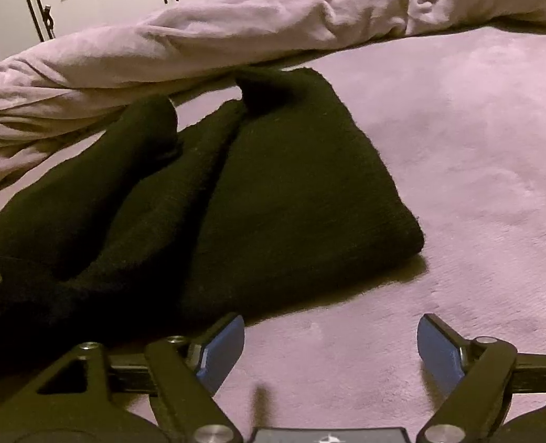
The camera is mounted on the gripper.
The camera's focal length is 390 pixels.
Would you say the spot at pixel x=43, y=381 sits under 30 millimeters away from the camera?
no

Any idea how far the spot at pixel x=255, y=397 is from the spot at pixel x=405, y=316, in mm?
81 millimeters

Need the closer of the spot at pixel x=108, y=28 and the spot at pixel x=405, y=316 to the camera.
the spot at pixel x=405, y=316

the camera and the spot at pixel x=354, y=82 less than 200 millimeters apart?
no

